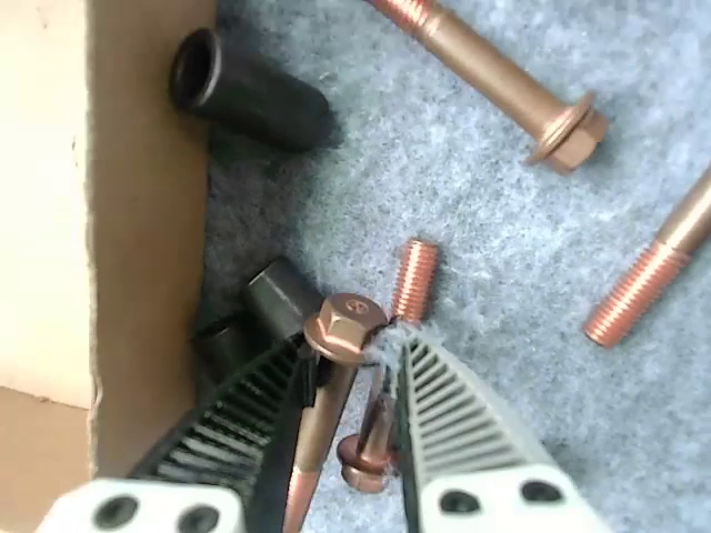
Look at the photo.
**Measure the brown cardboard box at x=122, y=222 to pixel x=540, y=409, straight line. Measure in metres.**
Approximately 0.120 m.

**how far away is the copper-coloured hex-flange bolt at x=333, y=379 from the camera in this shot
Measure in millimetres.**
122 mm.

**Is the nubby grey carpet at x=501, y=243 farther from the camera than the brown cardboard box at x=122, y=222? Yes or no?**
yes

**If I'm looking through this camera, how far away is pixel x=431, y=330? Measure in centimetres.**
I'd say 14.3 cm.

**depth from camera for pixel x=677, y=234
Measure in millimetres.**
117 mm from the camera.

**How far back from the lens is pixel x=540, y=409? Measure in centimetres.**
That's 14.4 cm.

